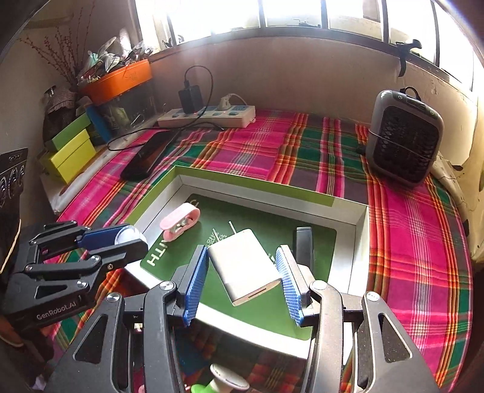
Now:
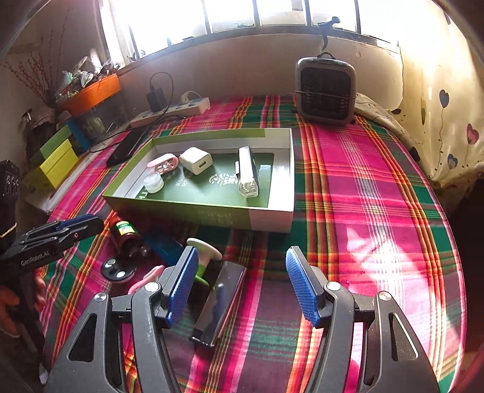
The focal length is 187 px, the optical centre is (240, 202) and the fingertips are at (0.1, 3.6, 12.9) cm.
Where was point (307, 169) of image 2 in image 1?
[371, 265]
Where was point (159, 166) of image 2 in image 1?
[177, 225]
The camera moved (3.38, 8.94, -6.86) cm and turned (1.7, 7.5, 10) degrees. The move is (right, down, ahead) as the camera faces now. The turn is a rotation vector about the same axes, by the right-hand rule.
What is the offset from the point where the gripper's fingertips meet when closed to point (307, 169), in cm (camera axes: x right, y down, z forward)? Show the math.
In image 1: (371, 265)
Lens distortion: too large to triangulate
Depth ≈ 23.0 cm
Right of the camera ≈ 8.7 cm
Down from the camera ≈ -4.4 cm
Offset = (right, down, depth) - fingertips = (8.7, -4.4, 23.0) - (0.1, 3.6, 12.9) = (8.6, -8.0, 10.1) cm
Between the fingers? no
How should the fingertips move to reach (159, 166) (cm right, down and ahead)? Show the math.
In image 1: (177, 225)
Lens distortion: small
Corrected for the turn = (177, 225) rotated by (-1.7, -7.5, -10) degrees = (154, 245)
Parallax in y = 245 - 166 = 79 px
Pixels from centre = 245 - 202 = 43 px
Depth = (focal length × move down - pixels from centre × move ahead) / parallax = (187 × 8.94 - 43 × (-6.86)) / 79 = (1671.78 - (-294.98)) / 79 = 1966.76 / 79 = 24.9 cm
Right of the camera ≈ -11.8 cm
Down from the camera ≈ -5.3 cm
Offset = (right, down, depth) - fingertips = (-11.8, -5.3, 24.9) - (0.1, 3.6, 12.9) = (-11.9, -8.9, 12.0) cm
Between the fingers? no
